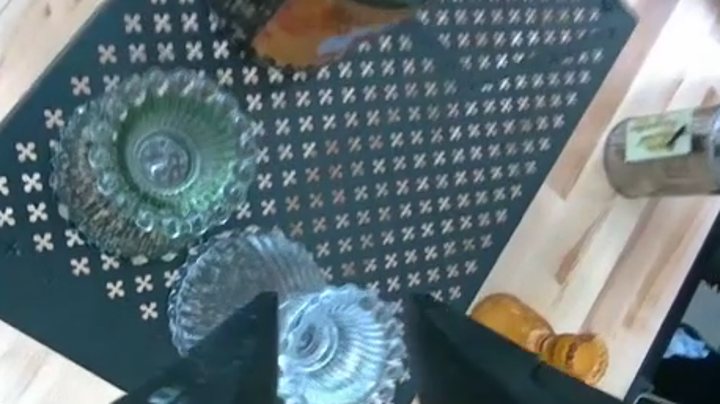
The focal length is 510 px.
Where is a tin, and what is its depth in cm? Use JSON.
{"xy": [695, 151], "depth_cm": 40.8}
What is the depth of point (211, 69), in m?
0.212
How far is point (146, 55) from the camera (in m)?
0.202
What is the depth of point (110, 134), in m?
0.189
